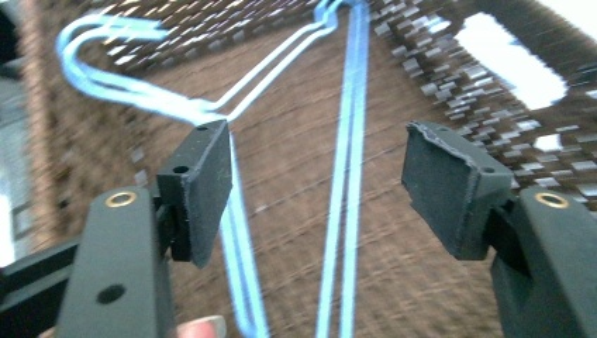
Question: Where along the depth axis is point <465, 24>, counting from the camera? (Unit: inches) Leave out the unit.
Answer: 8.4

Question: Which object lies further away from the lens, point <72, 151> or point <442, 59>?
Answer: point <442, 59>

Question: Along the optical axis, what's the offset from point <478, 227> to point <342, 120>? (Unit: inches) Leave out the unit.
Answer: 7.0

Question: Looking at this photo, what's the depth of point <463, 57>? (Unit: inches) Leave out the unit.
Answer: 8.8

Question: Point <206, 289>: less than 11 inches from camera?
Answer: Yes

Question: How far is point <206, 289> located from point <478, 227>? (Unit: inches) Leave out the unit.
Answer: 6.8

